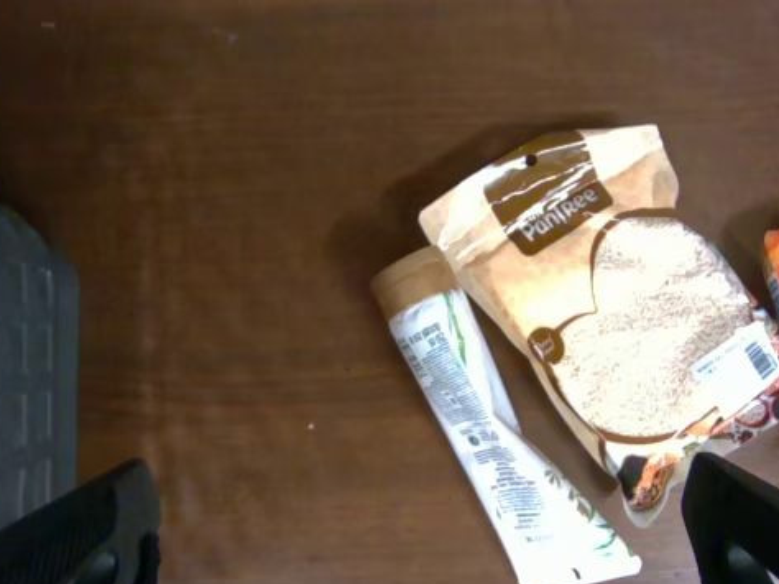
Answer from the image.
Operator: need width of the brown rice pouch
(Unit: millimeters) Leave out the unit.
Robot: 130
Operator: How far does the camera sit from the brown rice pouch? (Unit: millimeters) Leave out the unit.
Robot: 329
